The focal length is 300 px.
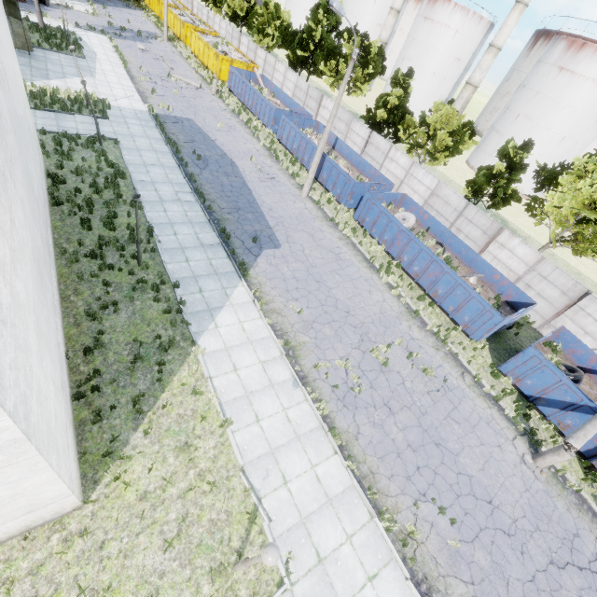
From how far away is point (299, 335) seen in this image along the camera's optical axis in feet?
42.7

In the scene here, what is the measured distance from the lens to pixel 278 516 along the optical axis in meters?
8.29

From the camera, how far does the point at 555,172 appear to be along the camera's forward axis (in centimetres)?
1925

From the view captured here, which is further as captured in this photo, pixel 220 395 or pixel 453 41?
pixel 453 41

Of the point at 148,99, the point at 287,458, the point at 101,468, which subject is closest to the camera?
the point at 101,468

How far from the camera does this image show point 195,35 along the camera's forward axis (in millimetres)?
39406

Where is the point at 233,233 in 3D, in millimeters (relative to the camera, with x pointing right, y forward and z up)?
(-3573, 16453, 3573)

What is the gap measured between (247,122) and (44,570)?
31.6 m

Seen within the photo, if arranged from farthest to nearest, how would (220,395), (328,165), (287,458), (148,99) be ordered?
(148,99) → (328,165) → (220,395) → (287,458)

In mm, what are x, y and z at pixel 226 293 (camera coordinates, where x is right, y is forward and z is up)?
(-3220, 13297, 229)

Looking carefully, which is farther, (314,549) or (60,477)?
(314,549)

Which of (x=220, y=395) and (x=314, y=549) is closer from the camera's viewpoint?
(x=314, y=549)

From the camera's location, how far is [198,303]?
488 inches

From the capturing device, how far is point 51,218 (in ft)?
42.7

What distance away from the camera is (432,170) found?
40.2m

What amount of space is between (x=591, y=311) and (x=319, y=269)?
52.7 feet

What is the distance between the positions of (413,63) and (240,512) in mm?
69737

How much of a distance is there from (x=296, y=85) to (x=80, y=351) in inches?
1496

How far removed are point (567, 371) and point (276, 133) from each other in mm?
29685

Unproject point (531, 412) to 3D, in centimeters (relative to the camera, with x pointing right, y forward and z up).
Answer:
(1118, 1434, -549)

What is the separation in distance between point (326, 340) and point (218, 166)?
15447mm

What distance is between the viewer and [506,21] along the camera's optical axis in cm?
4156

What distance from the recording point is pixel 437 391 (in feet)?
43.8
